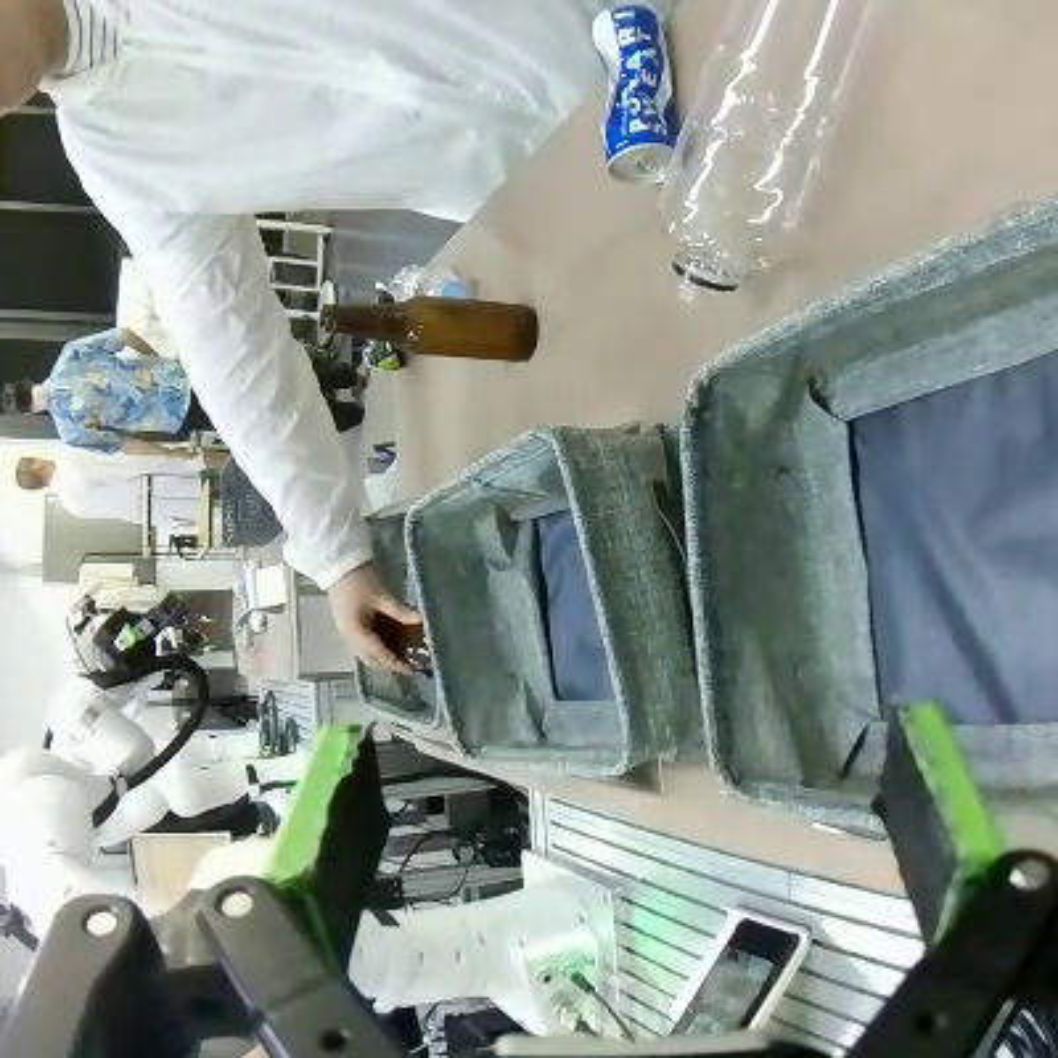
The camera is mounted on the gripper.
Q1. how wide would u say the blue can is
A. 4.5 centimeters B. 2.4 centimeters
A1. A

